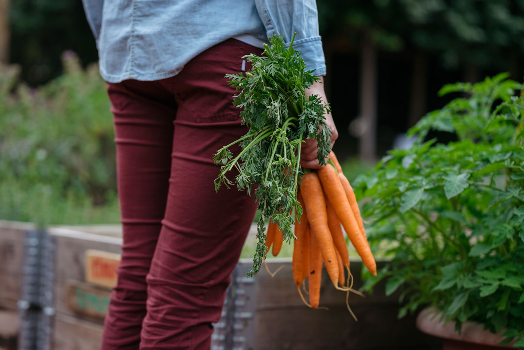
Query: Say the depth of the orange carrot @ [319, 223]. Report lengths in feet. A rough figure will do. Leave out the unit.
Result: 4
Query: Does the width of the carrot greens exceed 1.2 feet?
Result: no
Query: Along whichever side is longest, how long is the carrot greens, in feet? A rough figure will do. Leave out the unit.
Result: 1
